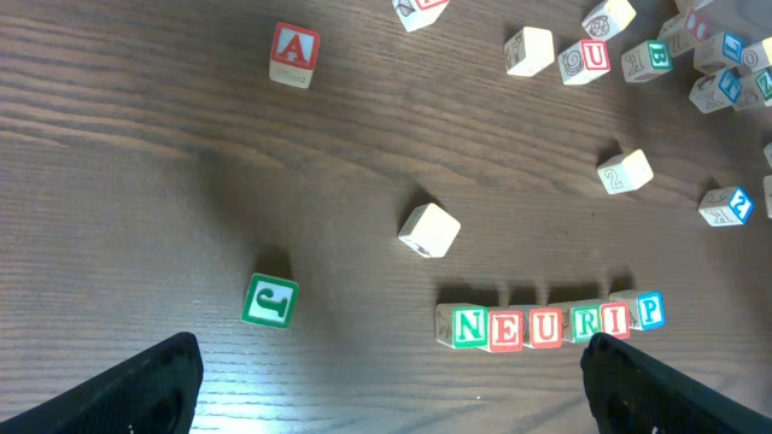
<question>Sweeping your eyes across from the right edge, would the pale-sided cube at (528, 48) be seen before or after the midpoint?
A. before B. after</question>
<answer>A. before</answer>
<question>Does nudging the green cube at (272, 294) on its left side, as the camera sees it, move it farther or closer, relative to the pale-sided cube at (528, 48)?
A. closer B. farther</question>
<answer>A. closer</answer>
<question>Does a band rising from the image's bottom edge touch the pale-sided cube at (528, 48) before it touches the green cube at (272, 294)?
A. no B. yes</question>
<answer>A. no</answer>
